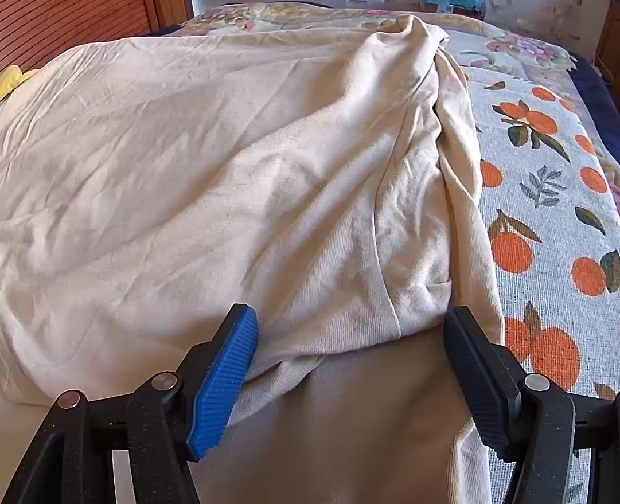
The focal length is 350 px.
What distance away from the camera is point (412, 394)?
0.352ft

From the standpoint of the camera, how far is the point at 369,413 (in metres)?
0.108

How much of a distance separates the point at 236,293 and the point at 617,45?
1.899 meters

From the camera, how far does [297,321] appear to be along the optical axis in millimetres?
119

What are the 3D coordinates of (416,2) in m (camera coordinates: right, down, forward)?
(0.530, -1.308, 1.472)

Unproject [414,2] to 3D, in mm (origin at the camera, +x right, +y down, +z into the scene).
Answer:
(518, -1308, 1475)

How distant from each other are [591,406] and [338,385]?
7.9cm

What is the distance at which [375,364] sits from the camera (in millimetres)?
115

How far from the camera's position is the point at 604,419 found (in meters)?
0.052

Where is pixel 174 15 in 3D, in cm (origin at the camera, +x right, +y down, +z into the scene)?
(-86.4, -137.1, 167.1)

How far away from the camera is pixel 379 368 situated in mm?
114

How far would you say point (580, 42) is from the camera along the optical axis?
48.42 inches

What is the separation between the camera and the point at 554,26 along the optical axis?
123.2cm

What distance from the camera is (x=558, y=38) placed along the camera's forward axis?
127.4 centimetres

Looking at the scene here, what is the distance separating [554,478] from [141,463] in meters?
0.074

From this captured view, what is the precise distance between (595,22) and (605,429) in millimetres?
2133
